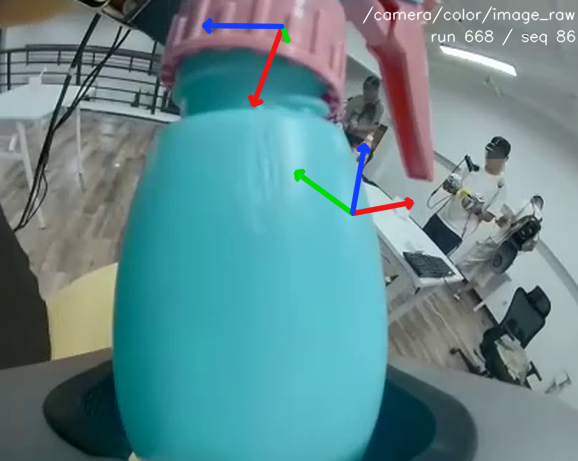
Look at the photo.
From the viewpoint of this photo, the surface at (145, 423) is 2.5 in away.
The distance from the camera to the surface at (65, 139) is 72.3 in.
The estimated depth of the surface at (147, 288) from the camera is 3.3 in.
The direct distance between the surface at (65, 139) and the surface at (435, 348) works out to 200.3 in.
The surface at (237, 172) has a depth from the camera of 3.6 in.
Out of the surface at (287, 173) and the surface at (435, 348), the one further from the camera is the surface at (435, 348).
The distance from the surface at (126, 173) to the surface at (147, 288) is 98.8 in.
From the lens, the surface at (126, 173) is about 73.9 in away.
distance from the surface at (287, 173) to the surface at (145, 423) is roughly 5.3 in
